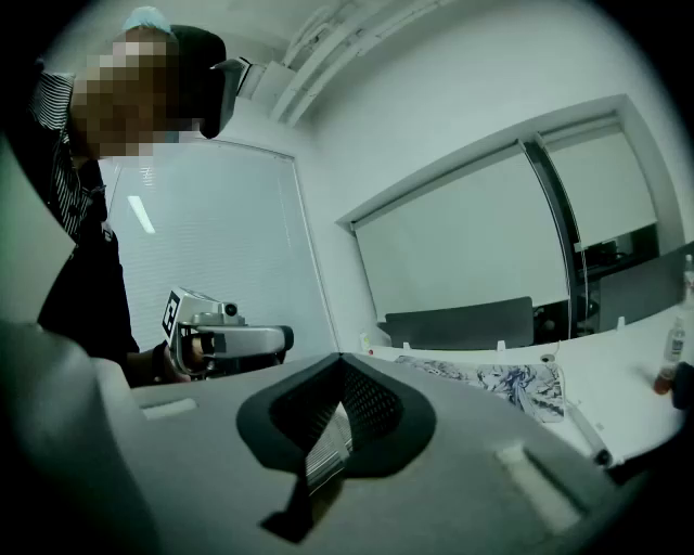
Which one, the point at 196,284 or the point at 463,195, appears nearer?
the point at 196,284

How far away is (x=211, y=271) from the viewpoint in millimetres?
675

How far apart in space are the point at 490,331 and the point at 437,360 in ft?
0.993

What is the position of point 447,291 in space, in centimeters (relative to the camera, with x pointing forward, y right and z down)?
(90.0, 61.9, 10.2)

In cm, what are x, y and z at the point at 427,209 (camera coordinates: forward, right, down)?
(90.9, 50.7, -39.9)

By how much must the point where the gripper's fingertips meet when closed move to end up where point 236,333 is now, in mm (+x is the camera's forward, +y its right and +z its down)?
(22, -92, 1)

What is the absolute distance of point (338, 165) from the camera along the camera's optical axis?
3.785 feet

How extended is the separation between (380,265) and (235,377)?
1198 millimetres

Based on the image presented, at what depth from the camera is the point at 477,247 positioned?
74.7 centimetres

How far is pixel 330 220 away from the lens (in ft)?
4.021

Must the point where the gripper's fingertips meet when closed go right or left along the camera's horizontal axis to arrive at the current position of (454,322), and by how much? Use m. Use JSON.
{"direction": "right", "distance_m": 0.566}

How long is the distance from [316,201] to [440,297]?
1.105 m

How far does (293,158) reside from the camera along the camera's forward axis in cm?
111.2

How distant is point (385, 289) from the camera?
47.73 inches

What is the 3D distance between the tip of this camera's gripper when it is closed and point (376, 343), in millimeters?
1317

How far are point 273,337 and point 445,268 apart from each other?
1.010m

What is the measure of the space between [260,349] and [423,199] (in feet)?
3.622

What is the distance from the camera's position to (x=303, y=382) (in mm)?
74

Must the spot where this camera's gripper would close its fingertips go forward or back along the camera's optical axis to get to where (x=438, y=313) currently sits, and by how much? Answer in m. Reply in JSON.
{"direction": "forward", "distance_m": 0.681}

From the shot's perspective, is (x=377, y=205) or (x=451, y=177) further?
(x=377, y=205)

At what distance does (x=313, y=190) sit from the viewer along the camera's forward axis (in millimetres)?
1179

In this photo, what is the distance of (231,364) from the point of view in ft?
0.461

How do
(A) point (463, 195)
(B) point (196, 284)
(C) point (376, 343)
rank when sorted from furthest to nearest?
(C) point (376, 343), (A) point (463, 195), (B) point (196, 284)

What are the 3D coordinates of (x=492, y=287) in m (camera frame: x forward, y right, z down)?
(0.714, 0.803, 0.073)

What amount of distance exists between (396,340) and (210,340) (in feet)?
3.498

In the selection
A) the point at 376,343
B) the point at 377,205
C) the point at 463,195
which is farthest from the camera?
the point at 376,343

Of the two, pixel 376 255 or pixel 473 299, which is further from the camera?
pixel 376 255
